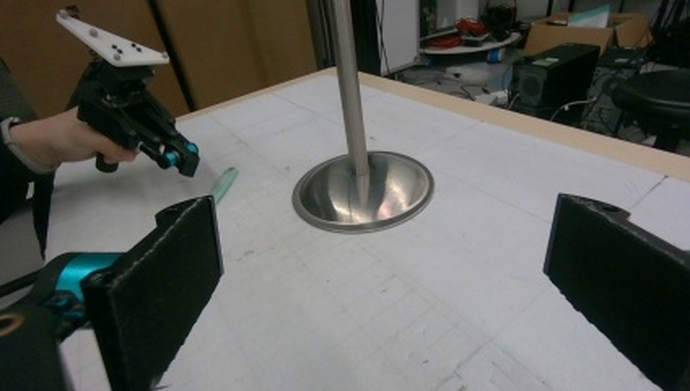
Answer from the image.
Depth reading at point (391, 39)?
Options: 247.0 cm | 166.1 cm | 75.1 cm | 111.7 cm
247.0 cm

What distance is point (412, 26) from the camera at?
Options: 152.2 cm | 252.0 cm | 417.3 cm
252.0 cm

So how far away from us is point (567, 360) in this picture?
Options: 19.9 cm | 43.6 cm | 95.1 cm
19.9 cm

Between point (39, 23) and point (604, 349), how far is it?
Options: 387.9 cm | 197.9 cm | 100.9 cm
197.9 cm

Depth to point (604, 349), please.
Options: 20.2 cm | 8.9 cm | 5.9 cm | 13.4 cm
20.2 cm

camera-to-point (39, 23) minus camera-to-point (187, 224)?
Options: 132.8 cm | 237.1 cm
132.8 cm

